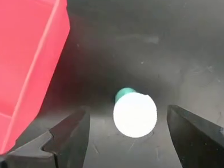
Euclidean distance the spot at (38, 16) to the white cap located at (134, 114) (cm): 13.0
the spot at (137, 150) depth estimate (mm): 181
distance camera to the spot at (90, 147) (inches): 7.1
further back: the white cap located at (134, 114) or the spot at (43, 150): white cap located at (134, 114)
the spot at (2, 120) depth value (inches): 6.9
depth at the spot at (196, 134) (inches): 3.0
